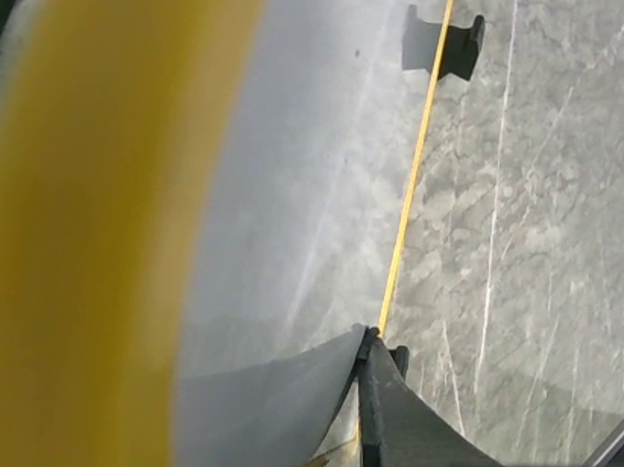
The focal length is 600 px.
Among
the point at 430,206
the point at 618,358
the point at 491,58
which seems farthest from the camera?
the point at 618,358

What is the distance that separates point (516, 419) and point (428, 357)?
0.328ft

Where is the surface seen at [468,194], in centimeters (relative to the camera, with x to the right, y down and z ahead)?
(8.2, -2.0, 30.8)

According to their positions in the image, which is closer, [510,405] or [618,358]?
[510,405]

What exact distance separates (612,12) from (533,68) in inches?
6.00

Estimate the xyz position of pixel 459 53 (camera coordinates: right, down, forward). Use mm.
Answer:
(66, -80, 267)

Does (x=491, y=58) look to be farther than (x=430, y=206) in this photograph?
Yes

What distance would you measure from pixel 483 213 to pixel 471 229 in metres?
0.015

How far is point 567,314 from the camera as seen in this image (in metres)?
0.387

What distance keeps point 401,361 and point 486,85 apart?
16.0 cm

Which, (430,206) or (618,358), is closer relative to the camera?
(430,206)

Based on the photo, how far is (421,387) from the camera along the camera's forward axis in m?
0.276

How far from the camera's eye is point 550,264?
37.0cm

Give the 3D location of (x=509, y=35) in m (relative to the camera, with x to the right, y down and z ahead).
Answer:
(0.114, -0.114, 0.341)

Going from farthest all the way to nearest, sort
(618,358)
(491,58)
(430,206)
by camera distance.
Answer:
(618,358), (491,58), (430,206)

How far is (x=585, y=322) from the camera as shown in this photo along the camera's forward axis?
40.7 centimetres

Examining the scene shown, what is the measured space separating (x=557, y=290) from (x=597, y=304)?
68mm

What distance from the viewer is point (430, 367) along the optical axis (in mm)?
281

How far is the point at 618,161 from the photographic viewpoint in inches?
18.01

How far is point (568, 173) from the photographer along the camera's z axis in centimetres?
39.3

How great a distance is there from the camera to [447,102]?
0.298 m

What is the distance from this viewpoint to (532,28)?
1.182 feet

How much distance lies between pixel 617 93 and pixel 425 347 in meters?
0.306
